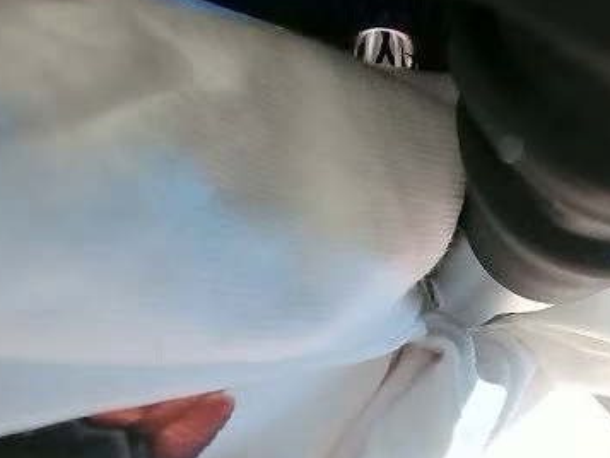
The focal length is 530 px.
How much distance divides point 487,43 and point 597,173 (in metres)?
0.019

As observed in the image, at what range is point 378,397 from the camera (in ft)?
0.321

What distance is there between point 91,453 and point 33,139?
0.043m

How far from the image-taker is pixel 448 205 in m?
0.072

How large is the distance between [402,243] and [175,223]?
0.097 feet

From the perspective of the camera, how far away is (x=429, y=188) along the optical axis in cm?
7.2

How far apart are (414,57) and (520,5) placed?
0.025m

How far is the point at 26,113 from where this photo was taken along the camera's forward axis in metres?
0.076

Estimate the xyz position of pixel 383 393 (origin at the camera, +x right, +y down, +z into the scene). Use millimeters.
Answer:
(15, 32, 98)

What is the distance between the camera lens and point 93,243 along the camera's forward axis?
2.86 inches

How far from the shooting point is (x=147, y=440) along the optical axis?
82 mm

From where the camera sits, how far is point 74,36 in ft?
0.251

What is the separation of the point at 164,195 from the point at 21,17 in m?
0.026

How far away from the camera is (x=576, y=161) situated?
5.8 centimetres

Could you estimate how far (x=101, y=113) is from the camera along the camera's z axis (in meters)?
0.077

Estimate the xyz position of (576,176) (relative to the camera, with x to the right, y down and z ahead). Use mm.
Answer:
(31, -6, 59)

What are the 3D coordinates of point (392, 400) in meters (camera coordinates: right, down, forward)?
(0.017, 0.033, 0.097)

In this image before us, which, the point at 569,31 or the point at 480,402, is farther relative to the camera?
the point at 480,402
